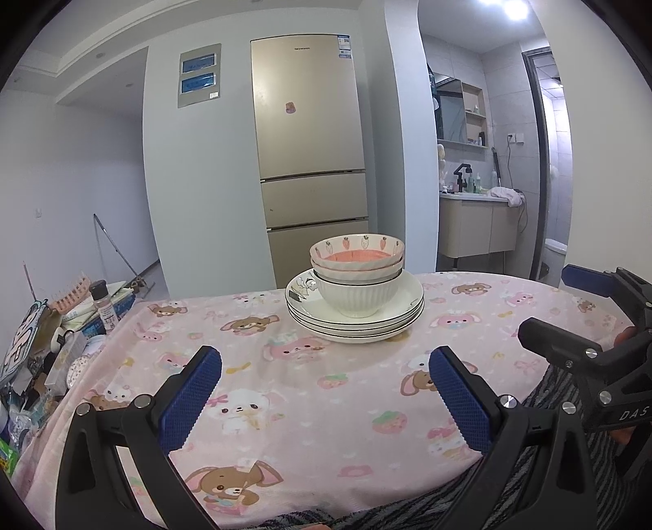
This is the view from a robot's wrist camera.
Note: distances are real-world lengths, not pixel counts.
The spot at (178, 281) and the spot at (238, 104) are 1.39 meters apart.
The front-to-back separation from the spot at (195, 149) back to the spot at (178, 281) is 0.31 meters.
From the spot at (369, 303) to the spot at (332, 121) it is 1.09 meters.
